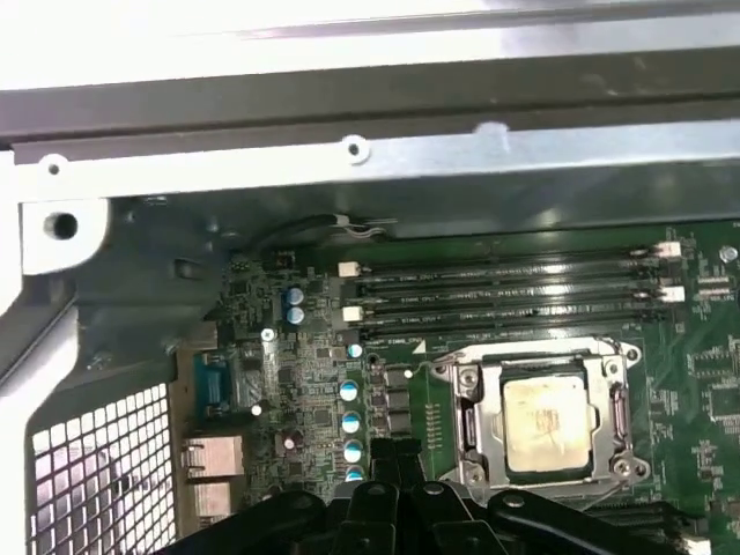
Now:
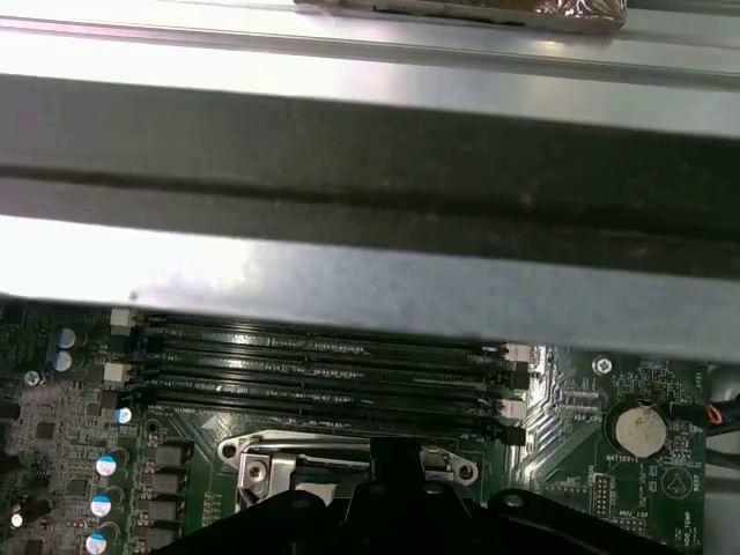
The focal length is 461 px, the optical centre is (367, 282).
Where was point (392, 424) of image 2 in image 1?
[568, 326]
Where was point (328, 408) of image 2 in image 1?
[515, 320]
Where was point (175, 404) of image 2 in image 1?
[390, 336]
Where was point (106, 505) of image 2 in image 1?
[355, 423]
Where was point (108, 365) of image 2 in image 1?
[342, 310]
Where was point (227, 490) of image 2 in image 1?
[443, 400]
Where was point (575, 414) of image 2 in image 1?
[711, 296]
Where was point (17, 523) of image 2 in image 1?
[290, 446]
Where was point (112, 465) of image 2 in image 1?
[353, 391]
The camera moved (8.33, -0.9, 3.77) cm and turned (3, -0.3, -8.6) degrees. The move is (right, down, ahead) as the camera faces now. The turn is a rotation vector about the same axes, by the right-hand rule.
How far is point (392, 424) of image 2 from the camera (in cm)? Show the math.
In image 1: (568, 326)
Lens distortion: small
Corrected for the turn = (568, 326) rotated by (-3, 0.3, 8.6) degrees = (562, 381)
Disparity in x = 562 - 392 = 170 px
Pixels from centre = 562 - 367 = 195 px
Depth = (focal length × move right - pixels from centre × move ahead) / disparity = (461 × 8.33 - 195 × 3.77) / 170 = (3840.13 - 735.15) / 170 = 3104.98 / 170 = 18.3 cm
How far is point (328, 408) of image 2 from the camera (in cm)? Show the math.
In image 1: (515, 320)
Lens distortion: small
Corrected for the turn = (515, 320) rotated by (-3, 0.3, 8.6) degrees = (509, 367)
Disparity in x = 509 - 328 = 181 px
Pixels from centre = 509 - 367 = 142 px
Depth = (focal length × move right - pixels from centre × move ahead) / disparity = (461 × 8.33 - 142 × 3.77) / 181 = (3840.13 - 535.34) / 181 = 3304.79 / 181 = 18.3 cm
